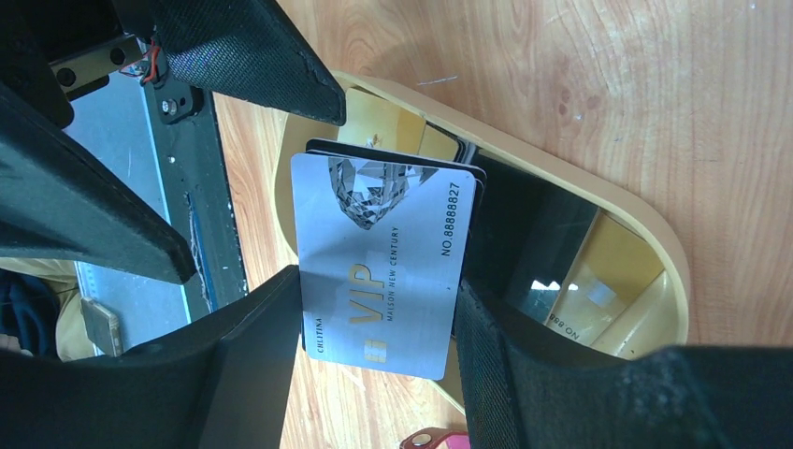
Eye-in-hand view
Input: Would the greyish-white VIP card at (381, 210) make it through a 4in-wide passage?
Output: yes
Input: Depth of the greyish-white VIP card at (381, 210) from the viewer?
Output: 12.1cm
